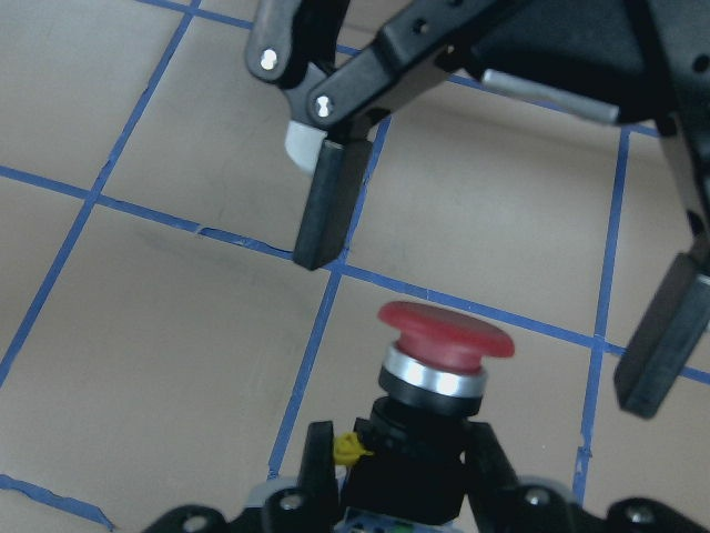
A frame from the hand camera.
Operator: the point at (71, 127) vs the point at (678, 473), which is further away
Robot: Looks like the point at (71, 127).
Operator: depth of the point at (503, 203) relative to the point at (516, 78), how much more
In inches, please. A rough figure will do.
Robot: I'd say 15 in.
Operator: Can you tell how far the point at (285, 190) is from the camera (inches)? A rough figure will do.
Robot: Maybe 19 in.
